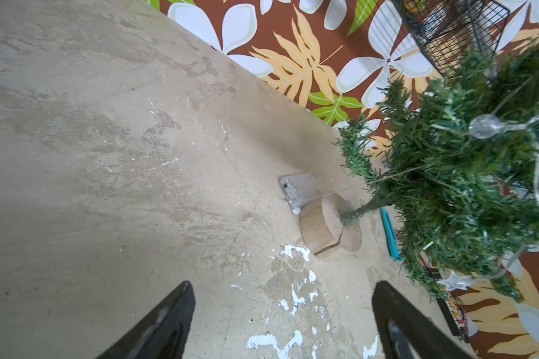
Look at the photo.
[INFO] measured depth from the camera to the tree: 167 millimetres
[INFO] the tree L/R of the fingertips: right
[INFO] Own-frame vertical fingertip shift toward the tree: up
